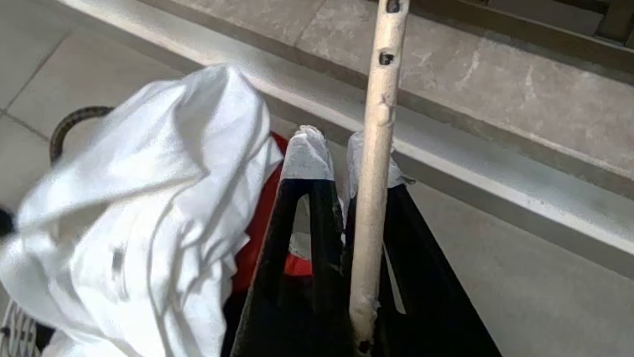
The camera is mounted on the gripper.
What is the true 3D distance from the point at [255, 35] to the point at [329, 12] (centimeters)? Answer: Roughly 10 centimeters.
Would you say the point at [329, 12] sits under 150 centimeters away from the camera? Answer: Yes.
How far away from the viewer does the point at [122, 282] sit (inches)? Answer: Roughly 16 inches.
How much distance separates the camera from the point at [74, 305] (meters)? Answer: Roughly 0.41 meters.
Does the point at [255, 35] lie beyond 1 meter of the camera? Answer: No.
